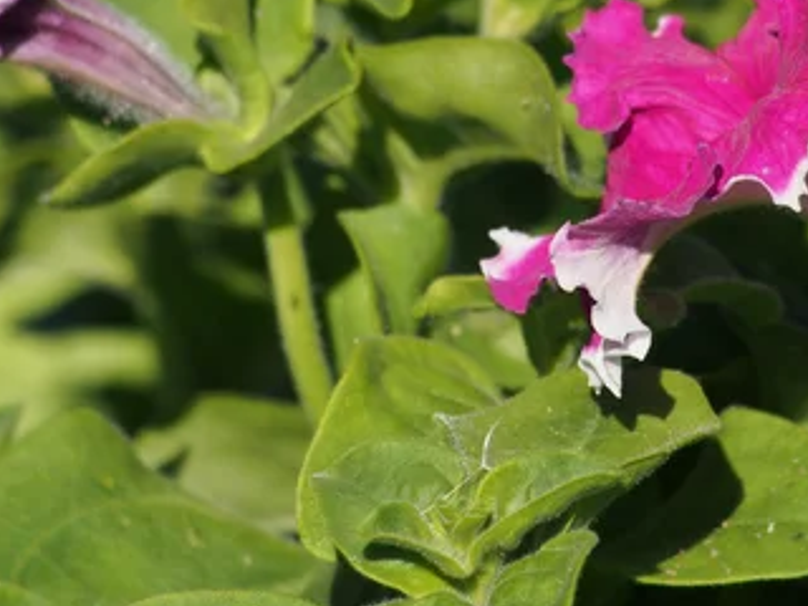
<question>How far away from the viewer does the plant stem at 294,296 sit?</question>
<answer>0.341m</answer>
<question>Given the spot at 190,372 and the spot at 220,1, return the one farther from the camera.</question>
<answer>The spot at 190,372</answer>
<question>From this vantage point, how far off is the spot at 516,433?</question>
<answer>0.299m</answer>
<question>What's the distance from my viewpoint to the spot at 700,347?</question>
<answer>0.341m</answer>
